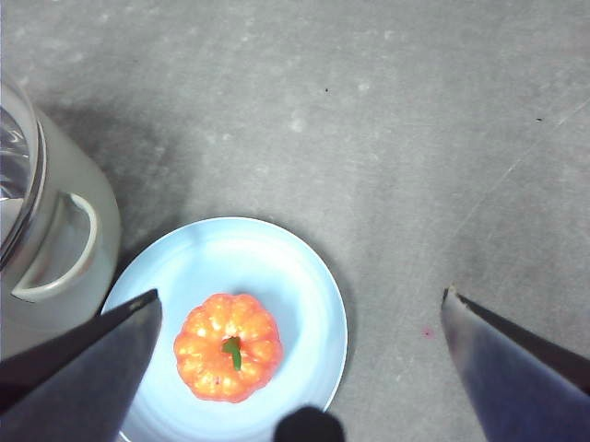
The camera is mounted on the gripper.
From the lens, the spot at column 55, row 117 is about 44.5 centimeters away.
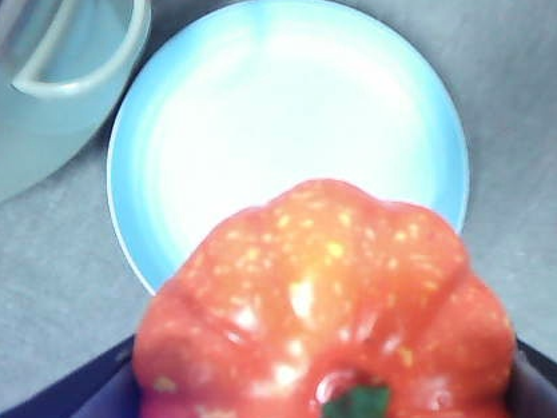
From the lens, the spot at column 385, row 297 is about 10.0 centimeters away.
